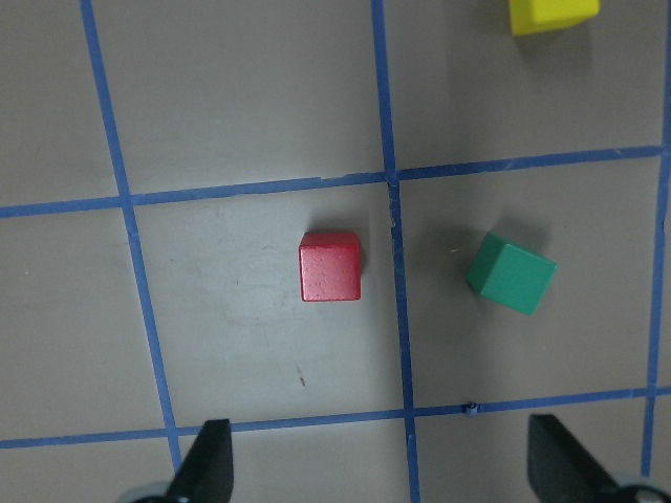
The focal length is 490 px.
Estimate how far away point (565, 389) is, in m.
0.49
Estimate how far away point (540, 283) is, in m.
0.40
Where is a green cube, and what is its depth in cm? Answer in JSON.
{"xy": [509, 275], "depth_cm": 39.5}
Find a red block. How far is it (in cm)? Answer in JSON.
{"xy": [329, 256], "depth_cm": 39.0}
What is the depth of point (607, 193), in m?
0.43
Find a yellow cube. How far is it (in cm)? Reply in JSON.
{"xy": [532, 16], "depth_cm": 35.7}
